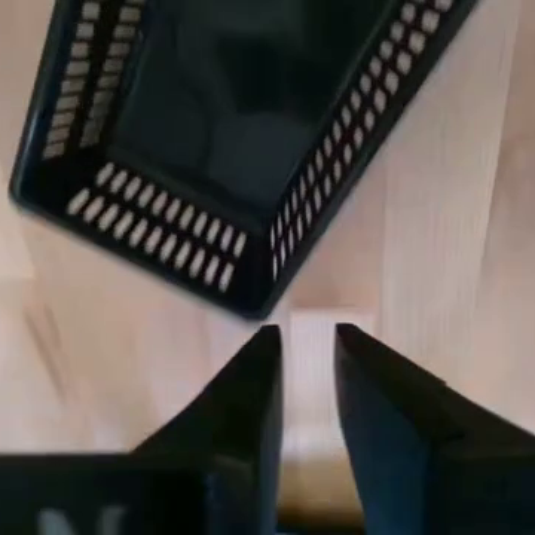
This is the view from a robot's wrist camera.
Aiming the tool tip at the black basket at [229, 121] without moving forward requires 1.0 in to the left and 1.6 in up.
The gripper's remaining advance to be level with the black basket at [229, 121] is 5.0 in.
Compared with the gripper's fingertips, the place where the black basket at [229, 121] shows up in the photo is higher.
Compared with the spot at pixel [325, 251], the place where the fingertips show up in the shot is lower.
